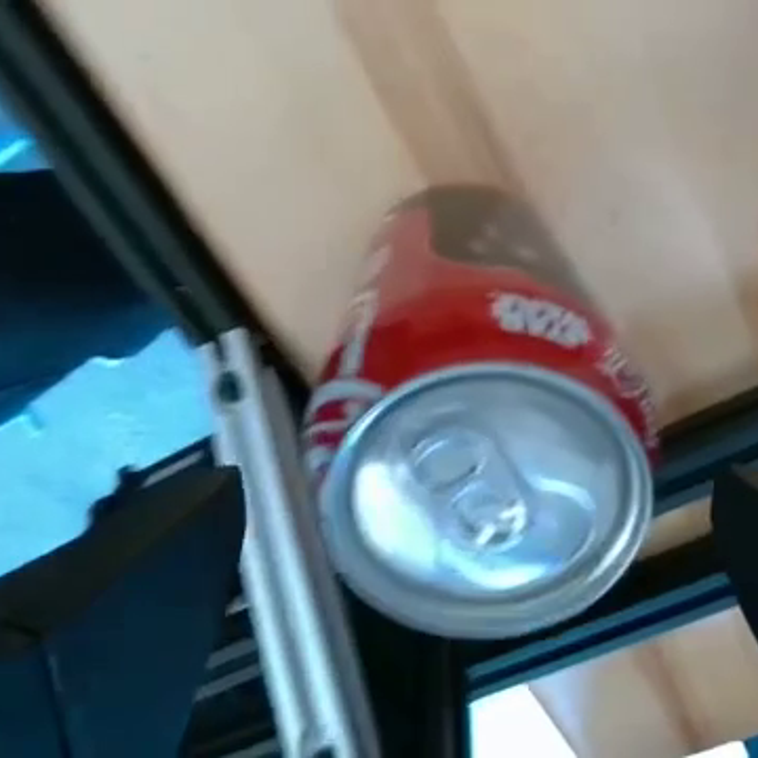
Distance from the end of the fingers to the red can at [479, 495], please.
0.4 centimetres
